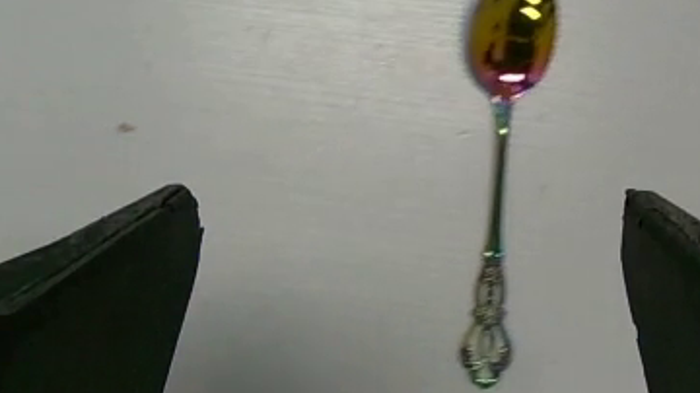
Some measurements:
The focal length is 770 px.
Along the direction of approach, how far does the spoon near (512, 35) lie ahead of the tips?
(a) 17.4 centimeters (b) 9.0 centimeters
(a)
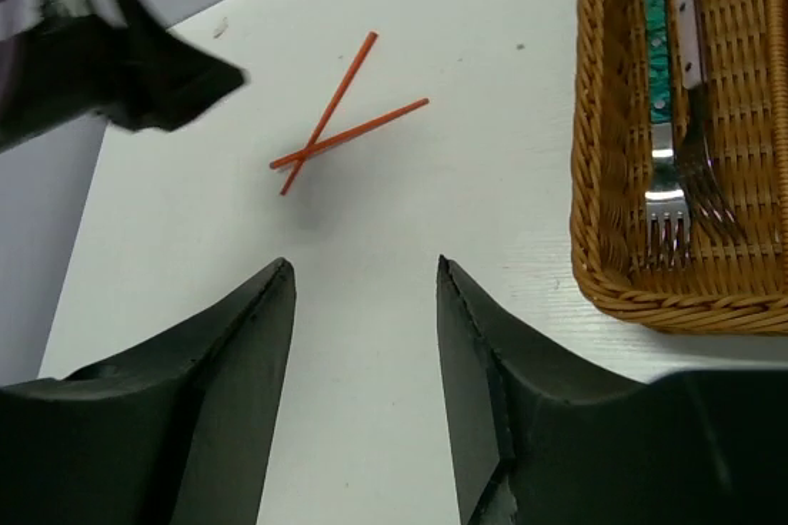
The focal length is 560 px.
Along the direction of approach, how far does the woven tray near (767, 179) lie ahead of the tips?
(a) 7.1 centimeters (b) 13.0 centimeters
(b)
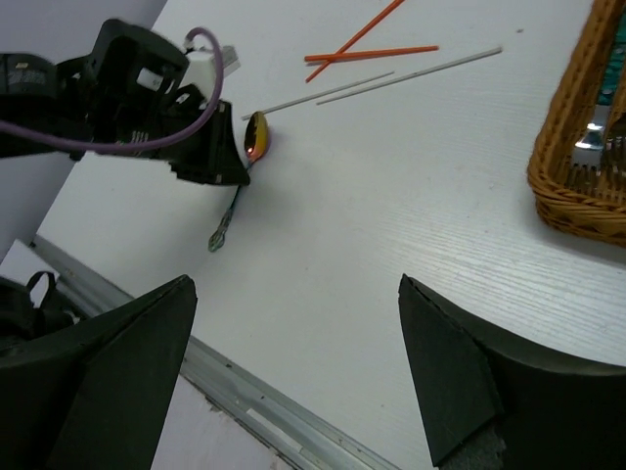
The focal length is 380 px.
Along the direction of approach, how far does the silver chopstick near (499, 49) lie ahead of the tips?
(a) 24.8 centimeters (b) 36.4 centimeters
(b)
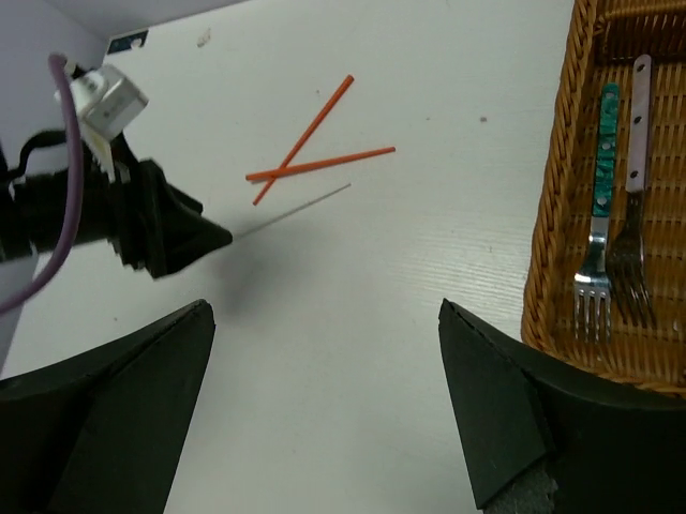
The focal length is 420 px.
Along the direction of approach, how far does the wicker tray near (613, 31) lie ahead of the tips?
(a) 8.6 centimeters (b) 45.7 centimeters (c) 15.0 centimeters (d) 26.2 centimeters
(d)
